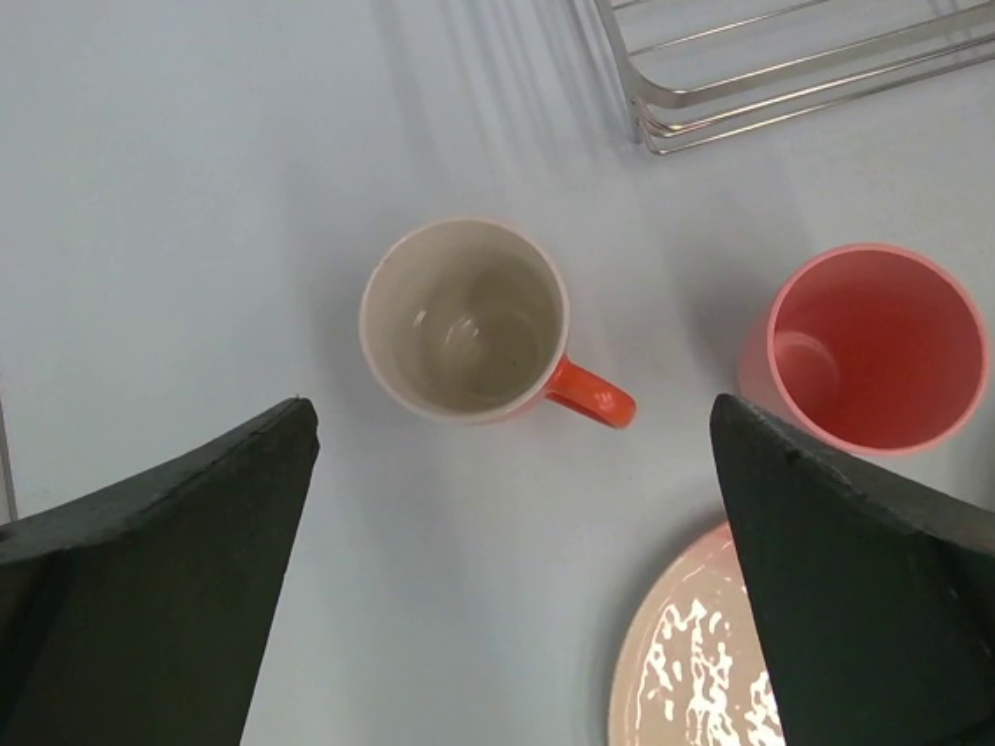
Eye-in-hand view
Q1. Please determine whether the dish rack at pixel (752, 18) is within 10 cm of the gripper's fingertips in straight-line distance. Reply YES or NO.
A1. NO.

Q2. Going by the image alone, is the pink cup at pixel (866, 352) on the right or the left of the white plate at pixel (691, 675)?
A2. right

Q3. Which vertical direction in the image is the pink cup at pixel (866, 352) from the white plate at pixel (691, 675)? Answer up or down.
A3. up

